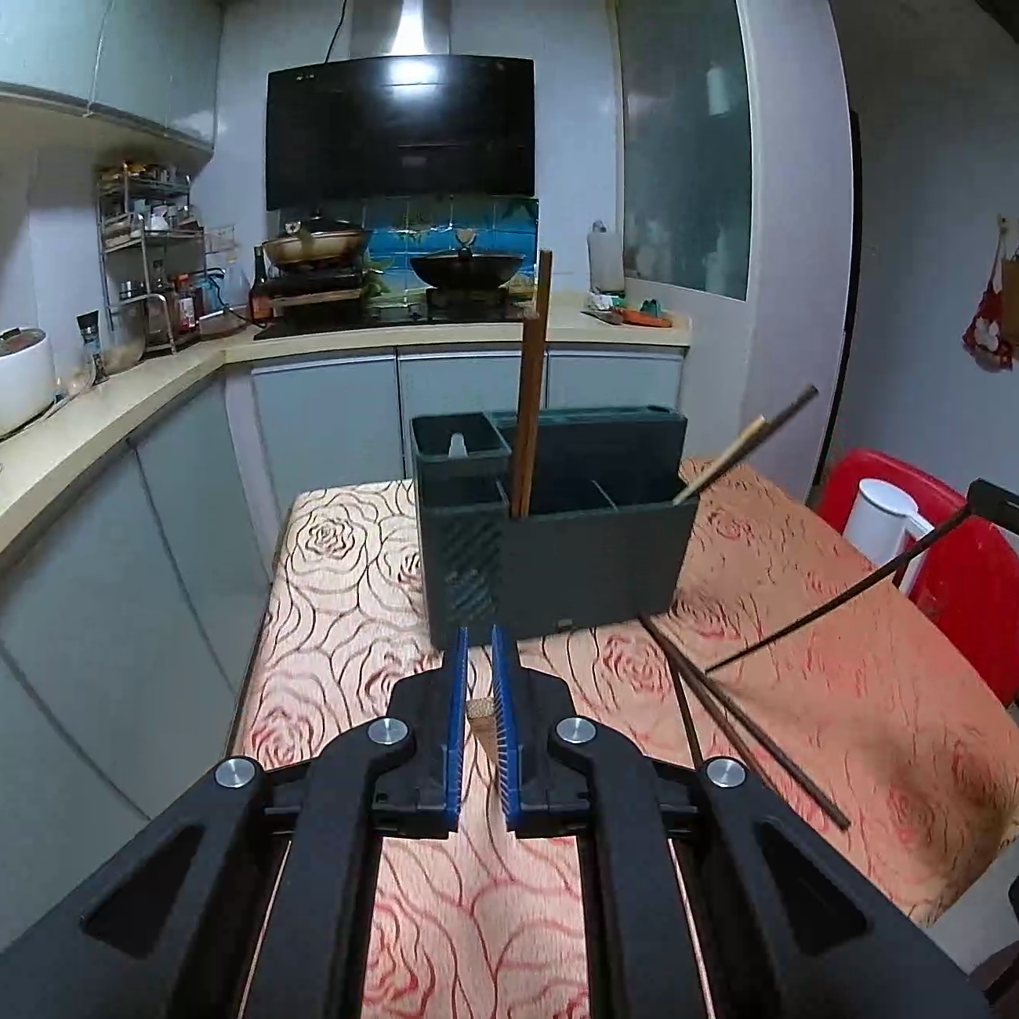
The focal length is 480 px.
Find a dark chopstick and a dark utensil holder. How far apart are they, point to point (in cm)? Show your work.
Dark chopstick: pixel (693, 673), depth ≈ 33.1 cm
Dark utensil holder: pixel (597, 553), depth ≈ 34.2 cm
Offset in the image plane ≈ 12.3 cm
Depth offset = 34.2 − 33.1 = 1.1 cm
Straight-line distance = √(offset in the image plane² + depth offset²) = √(12.3² + 1.1²) = 12.3 cm
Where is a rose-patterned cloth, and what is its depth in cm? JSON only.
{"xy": [867, 694], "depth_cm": 28.6}
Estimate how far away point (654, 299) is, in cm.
118.3
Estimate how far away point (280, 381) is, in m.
1.081
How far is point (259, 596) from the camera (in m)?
1.281
